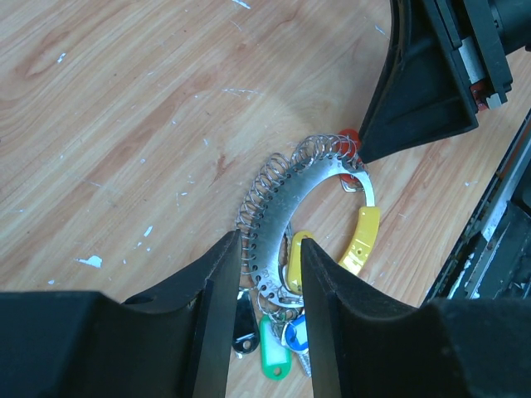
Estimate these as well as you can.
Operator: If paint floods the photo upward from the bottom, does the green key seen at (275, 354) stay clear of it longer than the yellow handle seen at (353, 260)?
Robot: no
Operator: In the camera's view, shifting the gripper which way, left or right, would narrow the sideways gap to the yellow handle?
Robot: right
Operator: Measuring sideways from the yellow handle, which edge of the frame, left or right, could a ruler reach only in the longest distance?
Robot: left
